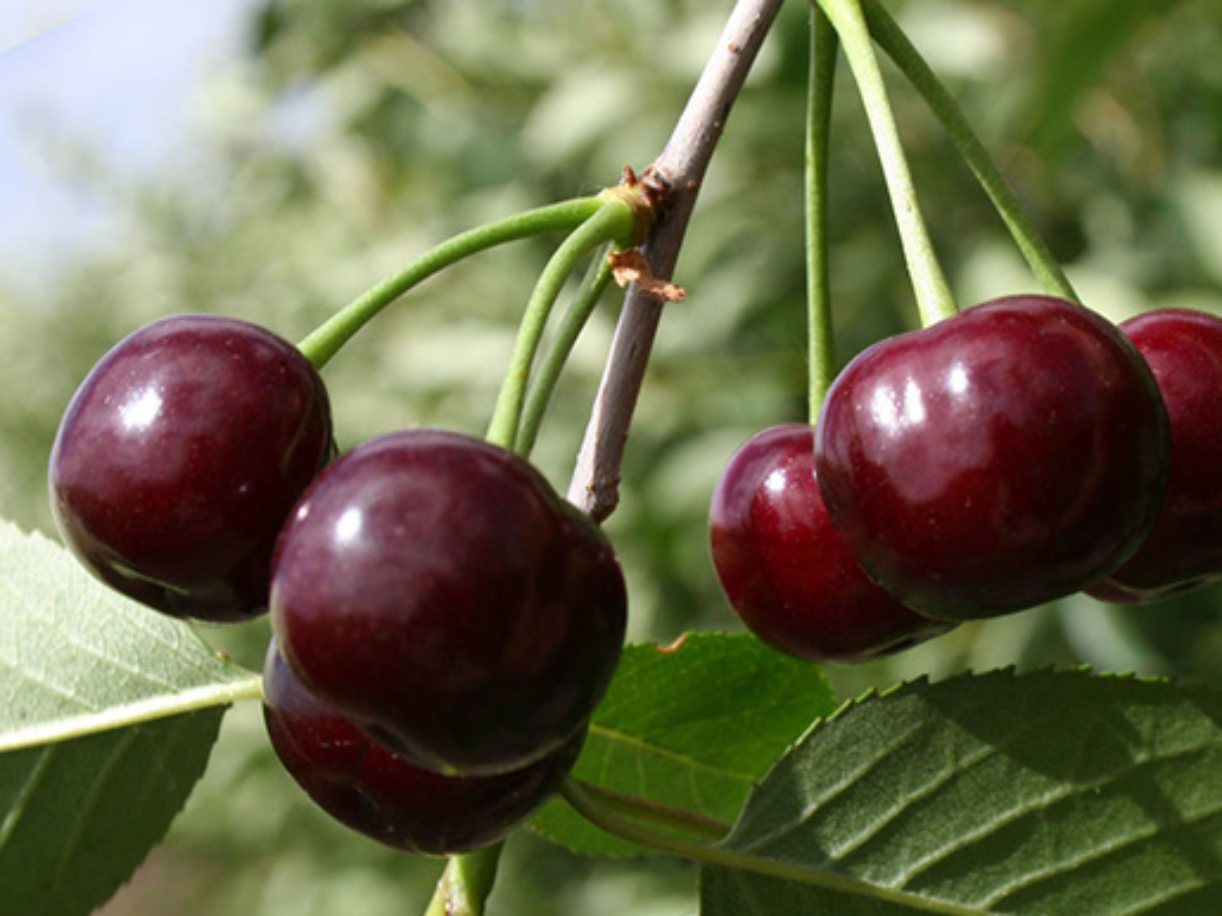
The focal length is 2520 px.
**distance from camera to the maroon cherry seen at (995, 456) (m)?**
Looks like 0.170 metres.

**What's the depth to the cluster of cherries seen at (1009, 478) (m)?**
That's 0.170 metres.

**Estimate the camera's range to the green leaf seen at (691, 729). (in m)**
About 0.220 metres from the camera.

**What's the z-distance of the cherry stem seen at (440, 262) from the camera (m)?**
About 0.184 metres.

**Distance from camera to point (93, 753) minus distance to point (981, 528): what is it (m)?**
Looks like 0.038 metres.

